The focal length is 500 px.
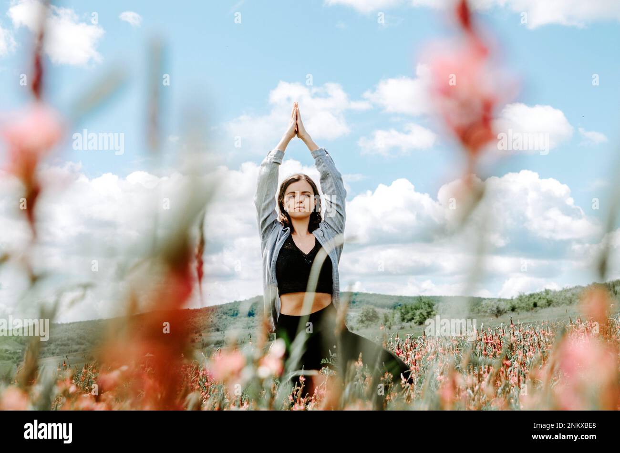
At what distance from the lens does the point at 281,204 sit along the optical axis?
3811 mm

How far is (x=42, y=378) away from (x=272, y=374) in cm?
53

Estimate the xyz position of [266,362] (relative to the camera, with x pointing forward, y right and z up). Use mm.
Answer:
(1216, -106, -332)

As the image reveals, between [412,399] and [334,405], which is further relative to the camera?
[412,399]

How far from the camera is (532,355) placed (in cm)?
351

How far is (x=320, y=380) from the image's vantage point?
252 centimetres

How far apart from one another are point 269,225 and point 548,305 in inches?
164

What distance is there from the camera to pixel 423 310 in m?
5.38

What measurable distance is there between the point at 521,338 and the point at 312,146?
7.81ft

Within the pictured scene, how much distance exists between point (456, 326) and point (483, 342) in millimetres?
2614

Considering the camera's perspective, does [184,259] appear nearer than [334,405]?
Yes

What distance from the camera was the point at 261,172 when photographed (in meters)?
3.59

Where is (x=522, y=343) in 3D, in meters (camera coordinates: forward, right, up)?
(4.05, 1.73, -0.95)

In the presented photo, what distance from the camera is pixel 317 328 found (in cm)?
321

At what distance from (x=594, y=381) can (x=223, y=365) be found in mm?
833

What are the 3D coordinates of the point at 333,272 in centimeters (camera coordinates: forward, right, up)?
(350, 16, -32)

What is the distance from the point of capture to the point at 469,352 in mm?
1100

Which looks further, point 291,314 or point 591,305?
point 291,314

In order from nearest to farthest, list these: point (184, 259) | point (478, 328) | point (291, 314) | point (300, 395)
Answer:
point (184, 259) < point (300, 395) < point (291, 314) < point (478, 328)

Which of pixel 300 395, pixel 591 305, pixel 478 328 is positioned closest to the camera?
pixel 591 305

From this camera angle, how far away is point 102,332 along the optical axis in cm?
65

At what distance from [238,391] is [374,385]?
1.59 feet

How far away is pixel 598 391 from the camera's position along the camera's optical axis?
3.37 feet
